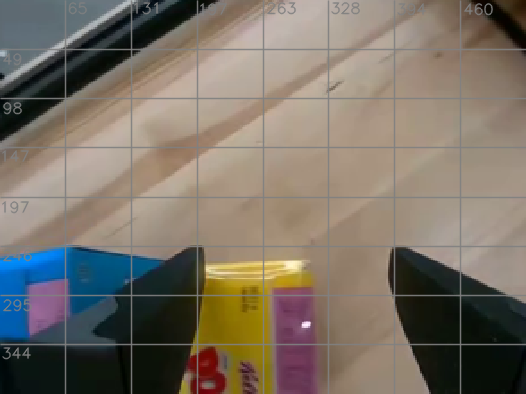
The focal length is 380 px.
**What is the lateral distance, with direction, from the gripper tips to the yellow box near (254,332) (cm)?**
left by 1.4 cm

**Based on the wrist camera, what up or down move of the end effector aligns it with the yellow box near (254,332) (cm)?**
down by 2.0 cm

